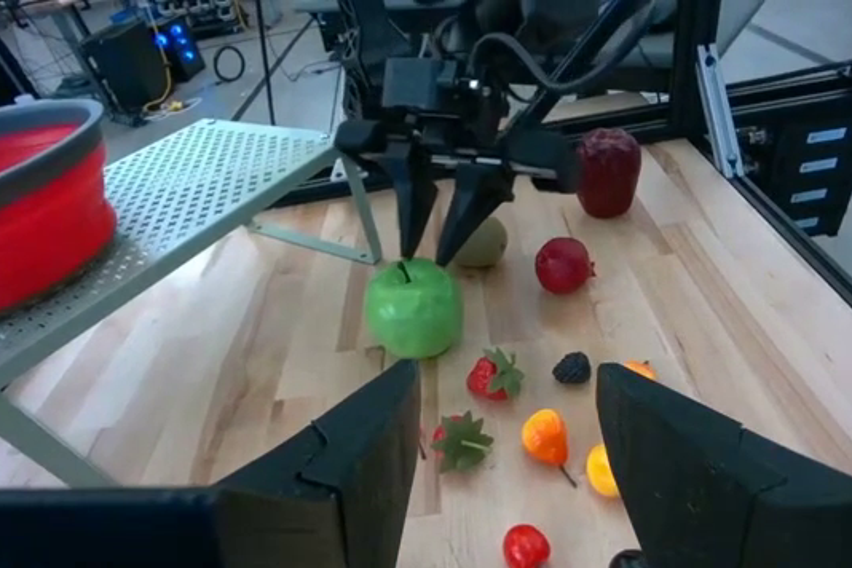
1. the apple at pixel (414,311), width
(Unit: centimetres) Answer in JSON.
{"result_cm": 7.4}
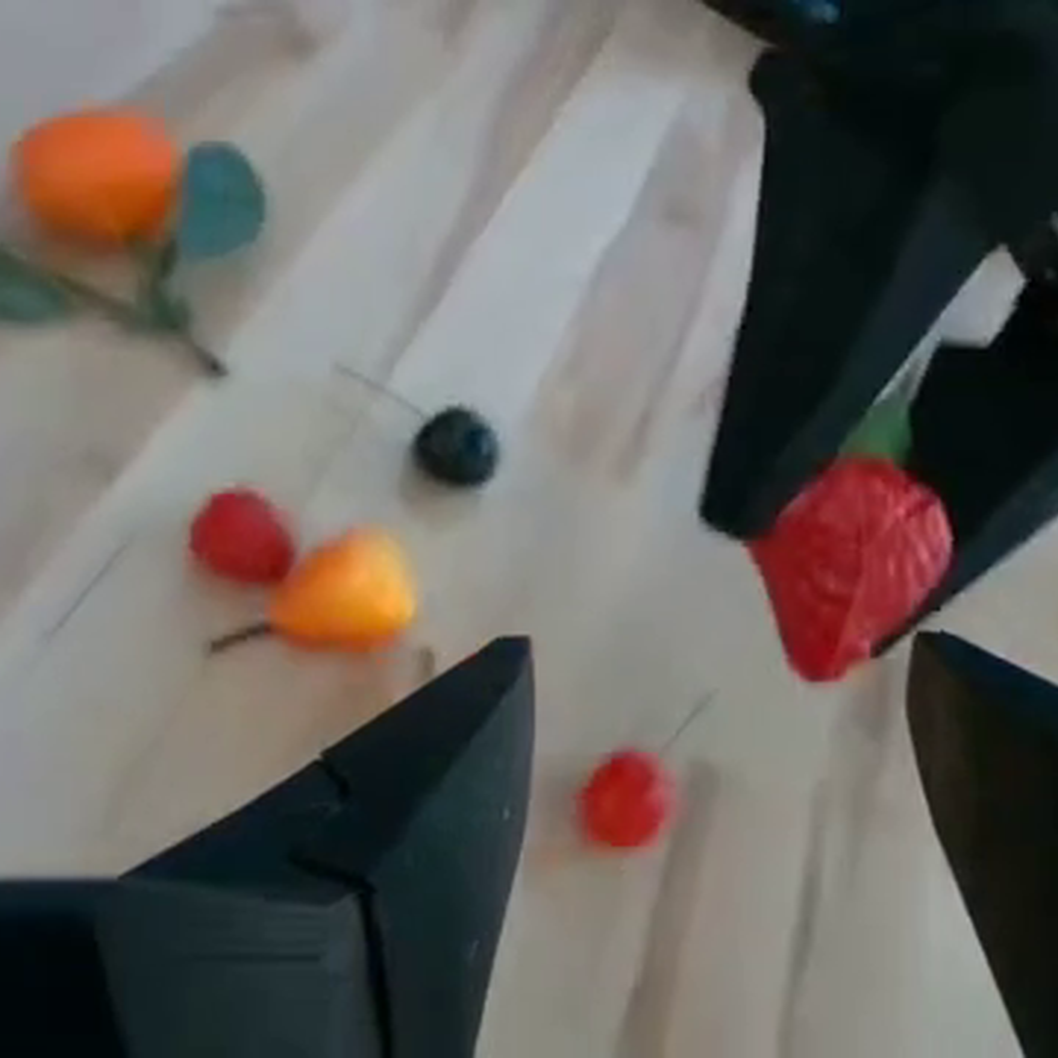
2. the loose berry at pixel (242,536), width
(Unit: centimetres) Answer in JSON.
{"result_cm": 2.6}
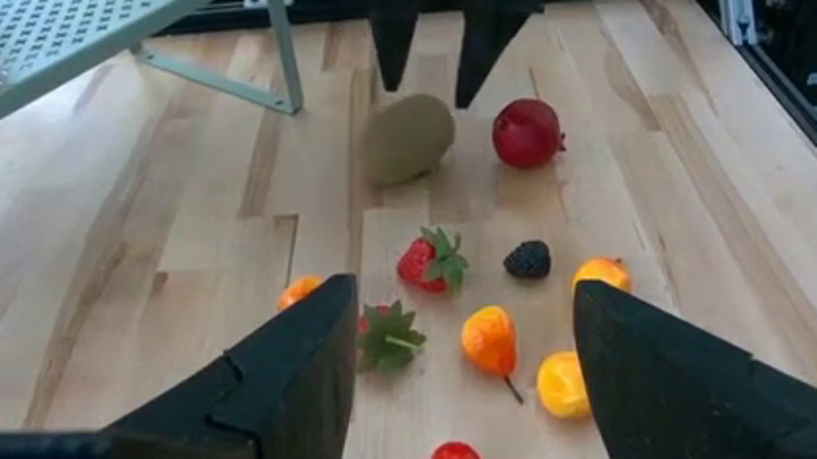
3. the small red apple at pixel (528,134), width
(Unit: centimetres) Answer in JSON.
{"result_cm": 4.6}
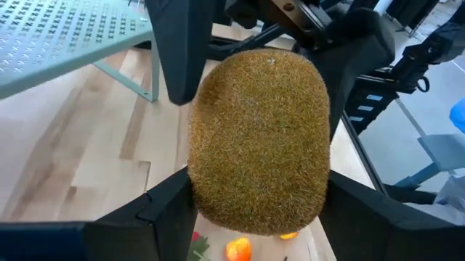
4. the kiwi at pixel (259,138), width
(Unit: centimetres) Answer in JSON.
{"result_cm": 4.9}
